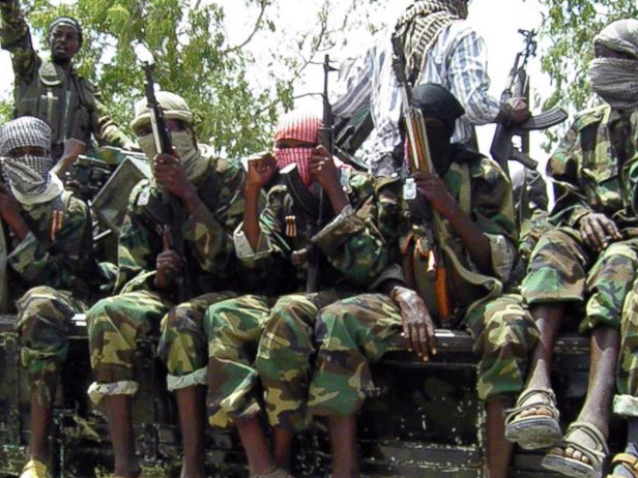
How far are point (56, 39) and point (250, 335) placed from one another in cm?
360

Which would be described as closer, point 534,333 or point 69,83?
point 534,333

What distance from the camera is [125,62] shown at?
53.6ft

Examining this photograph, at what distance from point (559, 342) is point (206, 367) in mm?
1145

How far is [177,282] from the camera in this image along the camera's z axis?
4.18 m

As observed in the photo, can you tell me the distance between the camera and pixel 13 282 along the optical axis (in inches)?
182

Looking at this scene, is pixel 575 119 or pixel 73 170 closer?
pixel 575 119

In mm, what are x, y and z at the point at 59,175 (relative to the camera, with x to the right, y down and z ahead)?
(-1316, -323, 5683)

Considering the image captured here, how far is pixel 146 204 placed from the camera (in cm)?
428

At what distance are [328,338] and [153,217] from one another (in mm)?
1127

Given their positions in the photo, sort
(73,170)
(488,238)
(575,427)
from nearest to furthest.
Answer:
(575,427), (488,238), (73,170)

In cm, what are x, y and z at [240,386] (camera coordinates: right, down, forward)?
(-25, 47, 357)

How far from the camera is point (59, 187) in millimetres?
4819

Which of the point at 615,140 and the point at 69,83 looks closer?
the point at 615,140

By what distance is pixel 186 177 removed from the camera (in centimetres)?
412

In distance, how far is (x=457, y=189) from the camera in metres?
3.95

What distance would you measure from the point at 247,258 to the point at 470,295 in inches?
33.1

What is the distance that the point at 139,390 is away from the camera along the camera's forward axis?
387 centimetres

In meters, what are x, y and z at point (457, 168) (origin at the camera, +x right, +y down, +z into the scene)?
(0.49, -0.25, 3.99)

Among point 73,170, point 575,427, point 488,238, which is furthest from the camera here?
point 73,170

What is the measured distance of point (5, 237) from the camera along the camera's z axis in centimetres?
465

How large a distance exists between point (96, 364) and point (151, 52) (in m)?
13.0

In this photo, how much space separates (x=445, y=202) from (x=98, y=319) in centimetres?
124
